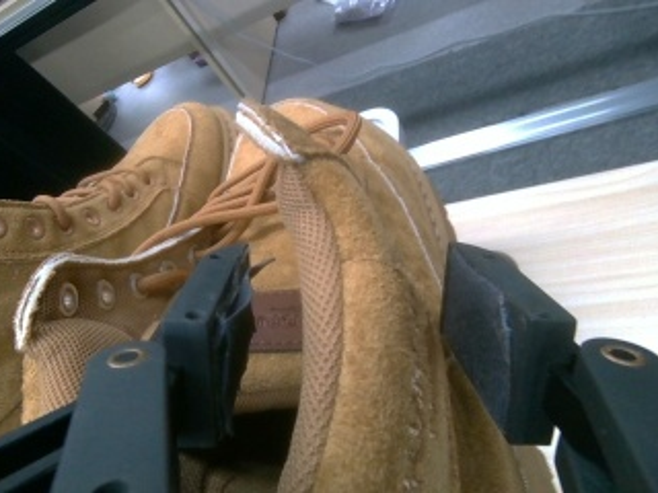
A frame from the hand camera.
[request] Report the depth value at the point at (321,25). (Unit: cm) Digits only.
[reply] 180.8
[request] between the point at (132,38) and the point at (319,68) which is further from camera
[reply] point at (319,68)
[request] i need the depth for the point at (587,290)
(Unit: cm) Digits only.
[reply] 35.3
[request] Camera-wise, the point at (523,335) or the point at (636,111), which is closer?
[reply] point at (523,335)
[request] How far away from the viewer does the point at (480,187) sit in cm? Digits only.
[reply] 116.0
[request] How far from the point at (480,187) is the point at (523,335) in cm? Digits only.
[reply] 115.5
